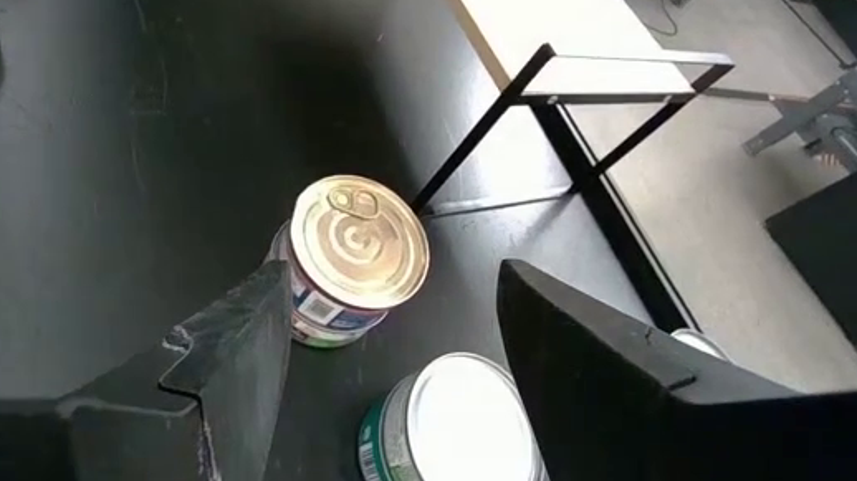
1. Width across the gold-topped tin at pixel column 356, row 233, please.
I'd put it at 3.4 in.
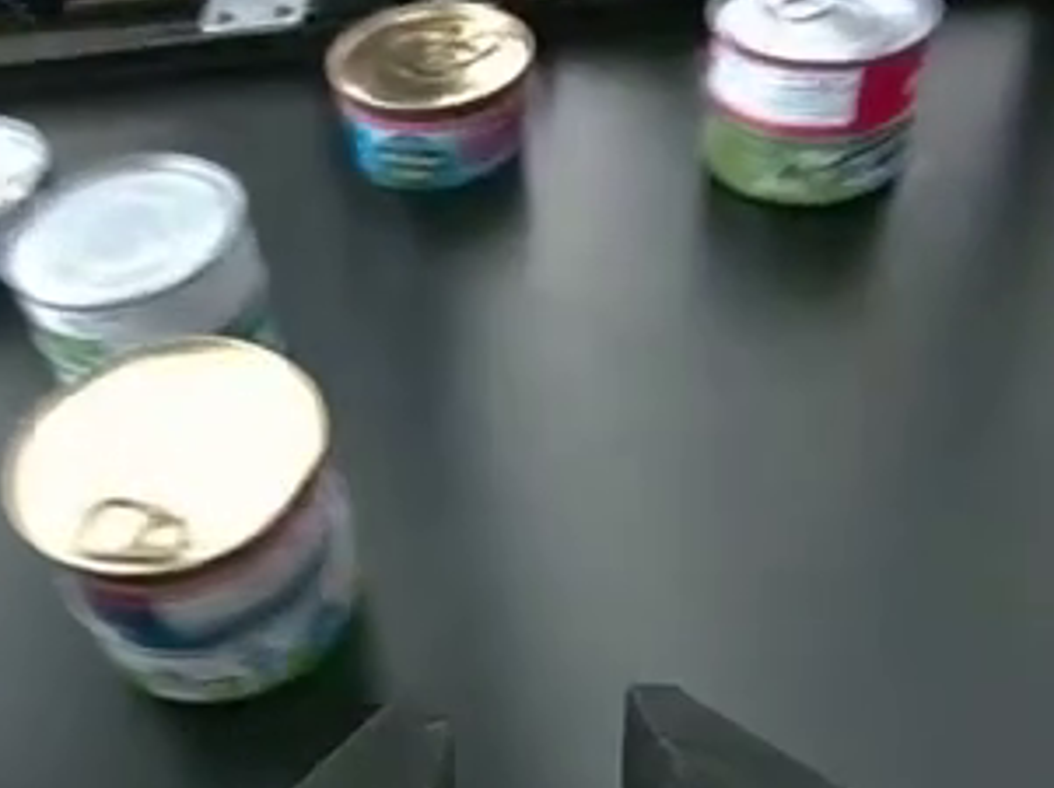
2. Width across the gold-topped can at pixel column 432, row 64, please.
I'd put it at 3.1 in.
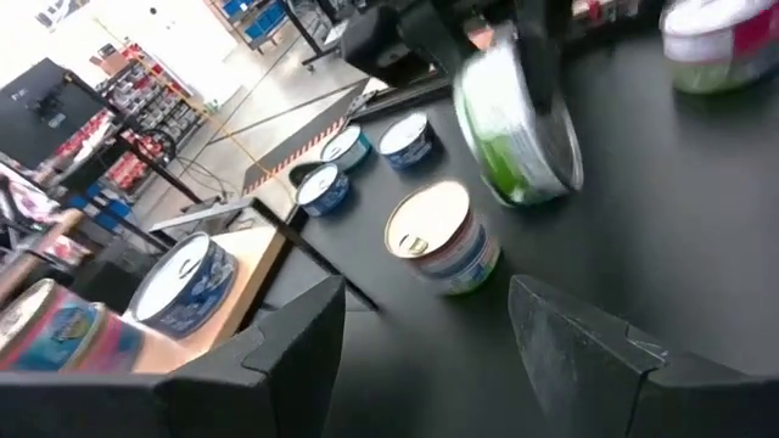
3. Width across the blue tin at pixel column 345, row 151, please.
I'd put it at 3.0 in.
